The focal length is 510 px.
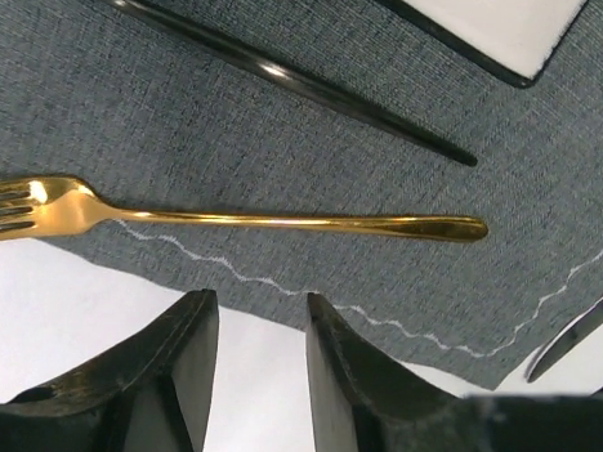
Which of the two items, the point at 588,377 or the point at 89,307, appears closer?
the point at 89,307

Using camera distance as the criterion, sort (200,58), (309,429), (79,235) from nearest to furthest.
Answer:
(200,58) < (79,235) < (309,429)

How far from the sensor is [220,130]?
17.3 centimetres

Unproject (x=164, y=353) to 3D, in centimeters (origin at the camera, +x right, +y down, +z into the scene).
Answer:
(-2.6, 2.4, 9.3)

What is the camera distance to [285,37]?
0.521 feet

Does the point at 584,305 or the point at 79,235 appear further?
the point at 584,305

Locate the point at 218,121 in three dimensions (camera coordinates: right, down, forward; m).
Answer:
(-0.028, -0.035, 0.171)

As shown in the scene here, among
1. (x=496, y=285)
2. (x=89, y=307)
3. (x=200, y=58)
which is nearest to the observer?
(x=200, y=58)

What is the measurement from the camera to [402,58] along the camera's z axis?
170mm

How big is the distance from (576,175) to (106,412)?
0.207 m

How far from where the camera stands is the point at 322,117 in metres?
0.178

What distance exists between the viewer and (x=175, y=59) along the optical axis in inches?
6.16

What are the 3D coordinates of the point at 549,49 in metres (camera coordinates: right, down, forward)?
(0.073, -0.052, 0.153)

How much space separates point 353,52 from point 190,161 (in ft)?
0.217

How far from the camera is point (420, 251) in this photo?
0.219m

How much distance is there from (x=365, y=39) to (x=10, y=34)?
0.107 m

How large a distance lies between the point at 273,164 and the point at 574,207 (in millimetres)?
132

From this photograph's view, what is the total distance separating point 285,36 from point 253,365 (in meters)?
0.154

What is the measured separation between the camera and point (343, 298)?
0.747ft

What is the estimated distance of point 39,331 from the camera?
20.9cm

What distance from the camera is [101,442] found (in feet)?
0.195

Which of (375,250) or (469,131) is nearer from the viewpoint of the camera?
(469,131)

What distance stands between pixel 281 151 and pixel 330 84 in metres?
0.029
